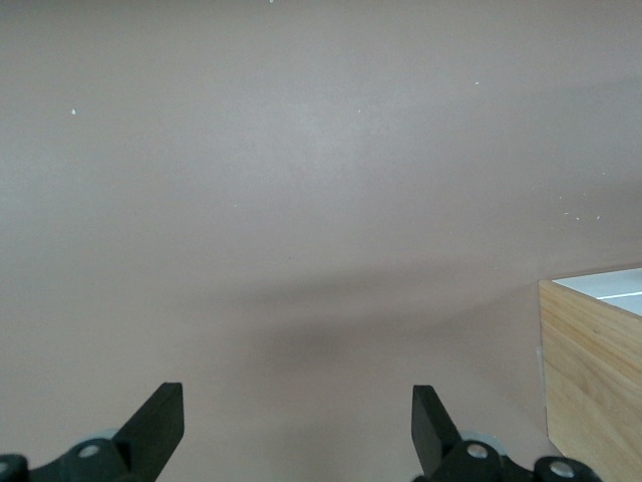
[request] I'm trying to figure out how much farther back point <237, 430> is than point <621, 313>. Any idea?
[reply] 192 millimetres.
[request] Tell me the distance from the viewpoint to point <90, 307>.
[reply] 586 millimetres.
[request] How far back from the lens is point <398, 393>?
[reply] 611 millimetres.
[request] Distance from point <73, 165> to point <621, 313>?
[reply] 727 millimetres.
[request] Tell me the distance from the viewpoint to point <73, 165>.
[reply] 559 millimetres.
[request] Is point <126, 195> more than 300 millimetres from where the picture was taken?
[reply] Yes.
